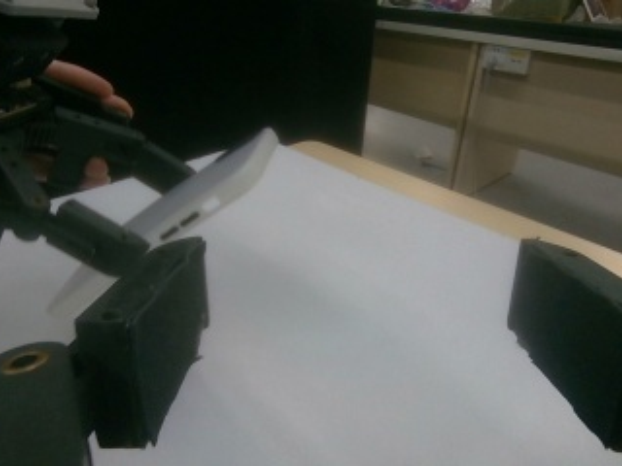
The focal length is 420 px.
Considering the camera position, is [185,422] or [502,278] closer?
[185,422]

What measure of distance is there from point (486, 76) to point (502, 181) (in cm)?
71.0

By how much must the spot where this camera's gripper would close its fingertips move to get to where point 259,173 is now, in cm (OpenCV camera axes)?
(-3.4, -3.2, 7.3)

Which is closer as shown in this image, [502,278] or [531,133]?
[502,278]

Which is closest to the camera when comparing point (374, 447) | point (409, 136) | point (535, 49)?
point (374, 447)

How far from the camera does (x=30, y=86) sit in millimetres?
218

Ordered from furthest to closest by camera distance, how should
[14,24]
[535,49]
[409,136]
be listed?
[409,136] → [535,49] → [14,24]

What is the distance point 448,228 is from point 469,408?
0.227m

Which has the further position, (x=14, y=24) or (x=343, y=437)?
(x=343, y=437)

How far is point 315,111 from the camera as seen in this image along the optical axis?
164.9 cm

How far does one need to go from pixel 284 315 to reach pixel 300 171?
27.6cm

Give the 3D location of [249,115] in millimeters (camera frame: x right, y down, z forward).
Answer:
(-222, -428, 1543)

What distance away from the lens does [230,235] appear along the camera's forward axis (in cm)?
43.0

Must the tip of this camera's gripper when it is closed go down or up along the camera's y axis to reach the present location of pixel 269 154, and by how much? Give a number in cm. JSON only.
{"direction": "up", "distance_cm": 4.4}

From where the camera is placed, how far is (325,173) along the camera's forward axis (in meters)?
0.564

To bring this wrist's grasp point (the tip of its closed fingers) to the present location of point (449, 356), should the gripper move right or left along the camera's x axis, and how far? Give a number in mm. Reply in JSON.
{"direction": "right", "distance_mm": 87}

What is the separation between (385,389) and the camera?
27.4cm

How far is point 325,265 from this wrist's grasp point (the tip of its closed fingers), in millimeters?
279

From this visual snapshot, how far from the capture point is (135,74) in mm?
1197

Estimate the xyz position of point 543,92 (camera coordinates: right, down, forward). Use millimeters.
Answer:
(836, -507, 1492)

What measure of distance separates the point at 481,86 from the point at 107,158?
169.0 cm

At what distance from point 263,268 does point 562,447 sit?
0.255 meters

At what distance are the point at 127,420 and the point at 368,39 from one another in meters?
1.507

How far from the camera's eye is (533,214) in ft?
6.076

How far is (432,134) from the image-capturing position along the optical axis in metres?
2.694

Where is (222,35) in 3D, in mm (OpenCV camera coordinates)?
(-283, -633, 1358)

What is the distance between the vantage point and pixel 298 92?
63.36 inches
